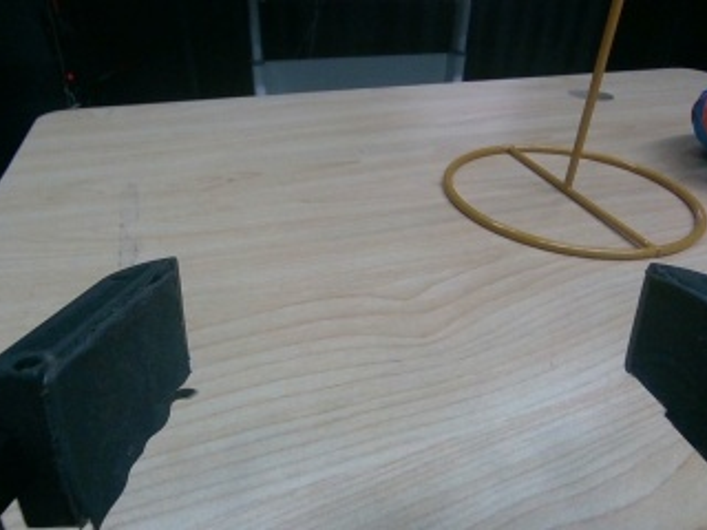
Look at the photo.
Tell me how far into the scene pixel (250, 347) sits, measured from the camera. [inches]
about 7.6 inches
Order pixel (692, 460) and pixel (699, 87) by distance to the camera: which is closest?
pixel (692, 460)
Which is the closer of the two, pixel (292, 76) or pixel (199, 237)?
pixel (199, 237)
Which is the far one, pixel (210, 438) or pixel (533, 277)?
pixel (533, 277)
